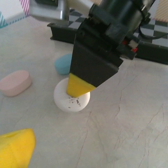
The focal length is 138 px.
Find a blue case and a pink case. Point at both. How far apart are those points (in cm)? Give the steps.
Blue case: at (63, 64), depth ≈ 30.5 cm
Pink case: at (14, 83), depth ≈ 26.0 cm
Difference across the image ≈ 9.1 cm
Depth difference = 30.5 - 26.0 = 4.5 cm
Distance = √(difference across the image² + depth difference²) = √(9.1² + 4.5²) = 10.2 cm
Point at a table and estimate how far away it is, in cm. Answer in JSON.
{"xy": [151, 105], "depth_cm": 26.7}
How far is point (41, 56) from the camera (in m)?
0.362
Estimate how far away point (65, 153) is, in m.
0.202
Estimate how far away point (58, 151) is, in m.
0.203
